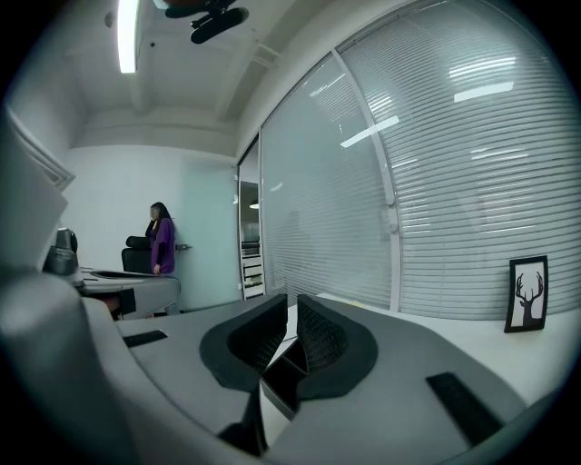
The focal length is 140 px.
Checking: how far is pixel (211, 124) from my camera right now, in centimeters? 186.1
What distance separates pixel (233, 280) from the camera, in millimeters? 1979
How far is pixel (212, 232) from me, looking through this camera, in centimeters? 184.1
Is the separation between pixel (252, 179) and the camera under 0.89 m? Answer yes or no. no
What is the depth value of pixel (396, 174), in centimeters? 42.1
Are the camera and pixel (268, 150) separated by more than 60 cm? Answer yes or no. yes
